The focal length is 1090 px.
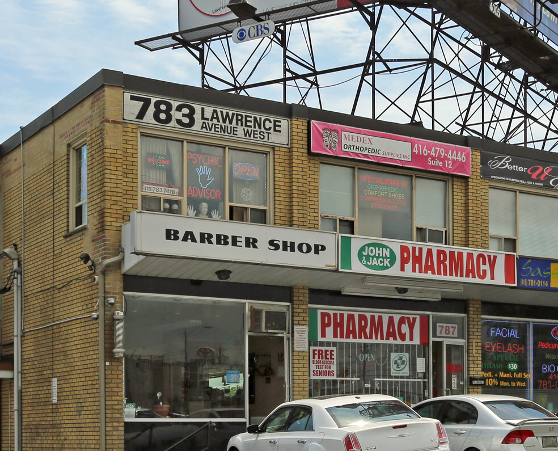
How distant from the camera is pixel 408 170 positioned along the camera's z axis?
76.9 ft

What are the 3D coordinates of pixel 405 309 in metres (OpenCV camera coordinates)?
(2.71, 1.79, 23.14)

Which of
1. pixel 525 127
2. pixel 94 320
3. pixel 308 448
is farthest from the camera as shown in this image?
pixel 525 127

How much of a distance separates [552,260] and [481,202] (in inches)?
81.0

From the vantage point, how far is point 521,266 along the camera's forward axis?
76.7 feet

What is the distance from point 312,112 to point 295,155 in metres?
1.02

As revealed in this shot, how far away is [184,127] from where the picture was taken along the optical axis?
20.5 meters

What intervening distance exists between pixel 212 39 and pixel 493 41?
25.0ft

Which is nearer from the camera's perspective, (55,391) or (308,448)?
(308,448)

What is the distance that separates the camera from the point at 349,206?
2257 centimetres

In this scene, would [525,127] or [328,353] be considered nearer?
[328,353]

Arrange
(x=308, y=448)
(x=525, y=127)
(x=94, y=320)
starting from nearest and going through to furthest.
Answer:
(x=308, y=448) → (x=94, y=320) → (x=525, y=127)

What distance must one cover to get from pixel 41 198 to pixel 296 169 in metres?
5.36

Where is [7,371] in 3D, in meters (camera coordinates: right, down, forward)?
(-5.82, 3.15, 23.93)

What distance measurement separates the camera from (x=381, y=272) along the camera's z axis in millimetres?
21432

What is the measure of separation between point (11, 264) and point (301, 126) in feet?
24.4

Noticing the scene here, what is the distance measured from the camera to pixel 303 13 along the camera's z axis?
88.5 feet

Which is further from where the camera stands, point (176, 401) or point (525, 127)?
point (525, 127)

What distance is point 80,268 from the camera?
2063 cm

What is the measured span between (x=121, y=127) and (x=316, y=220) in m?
4.46

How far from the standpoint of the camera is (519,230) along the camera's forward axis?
82.5ft

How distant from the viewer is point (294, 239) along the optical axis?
66.4 feet

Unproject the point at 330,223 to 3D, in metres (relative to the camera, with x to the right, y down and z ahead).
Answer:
(1.05, -0.04, 22.33)
